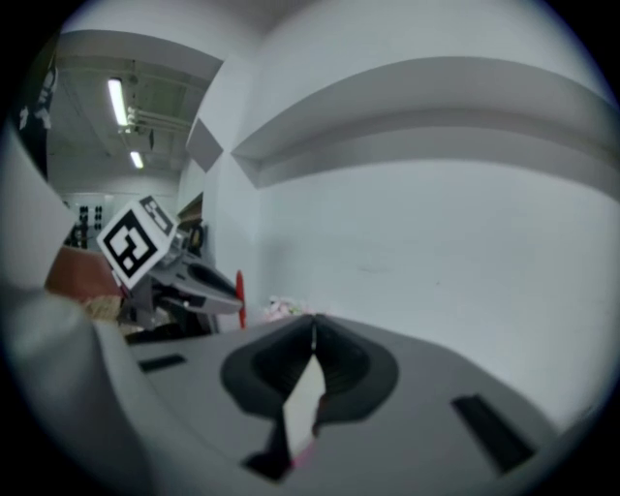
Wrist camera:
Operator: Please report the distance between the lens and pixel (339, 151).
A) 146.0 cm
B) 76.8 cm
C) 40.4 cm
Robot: C) 40.4 cm
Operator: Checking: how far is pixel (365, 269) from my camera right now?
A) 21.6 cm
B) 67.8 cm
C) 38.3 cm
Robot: C) 38.3 cm
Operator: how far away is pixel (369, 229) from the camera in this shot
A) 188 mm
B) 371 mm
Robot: B) 371 mm
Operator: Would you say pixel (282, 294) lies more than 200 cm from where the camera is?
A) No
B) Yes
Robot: A) No
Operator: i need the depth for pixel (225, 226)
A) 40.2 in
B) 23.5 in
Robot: B) 23.5 in
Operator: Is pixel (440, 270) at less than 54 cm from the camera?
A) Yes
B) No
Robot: A) Yes
